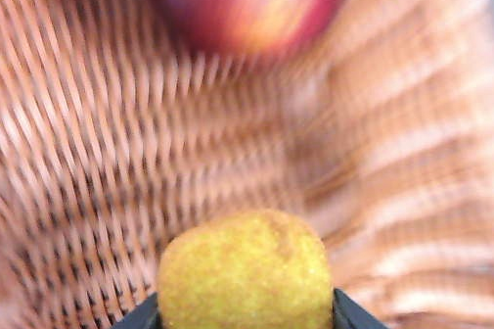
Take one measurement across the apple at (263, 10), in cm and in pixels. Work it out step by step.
Actual size ≈ 5.6 cm
Edges: (165, 10), (335, 10)
Apparent size = 335 - 165 = 170 px
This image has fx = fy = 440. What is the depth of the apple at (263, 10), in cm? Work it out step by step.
Distance from the camera = focal length × actual size / apparent size = 440 × 5.6 / 170 = 14.5 cm
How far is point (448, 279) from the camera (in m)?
0.155
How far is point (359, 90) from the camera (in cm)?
16.7
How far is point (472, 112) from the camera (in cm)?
13.4
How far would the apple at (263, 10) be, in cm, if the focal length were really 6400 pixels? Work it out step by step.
Distance from the camera = focal length × actual size / apparent size = 6400 × 5.6 / 170 = 210.8 cm
